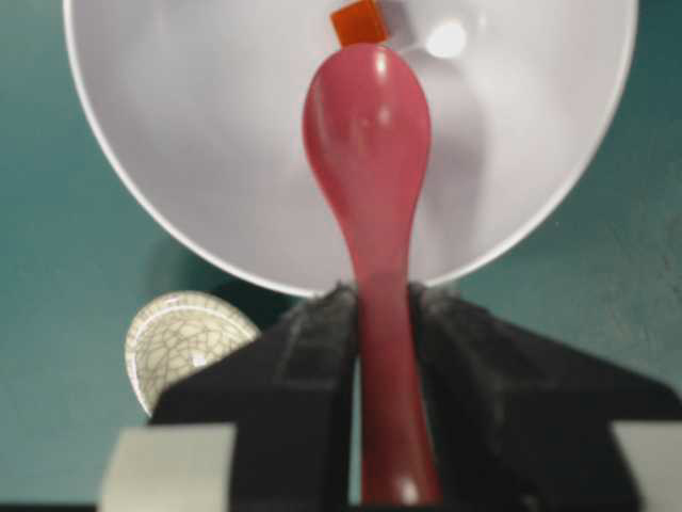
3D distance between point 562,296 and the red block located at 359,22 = 12.5 cm.
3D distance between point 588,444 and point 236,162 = 17.0 cm.
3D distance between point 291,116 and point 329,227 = 4.4 cm.
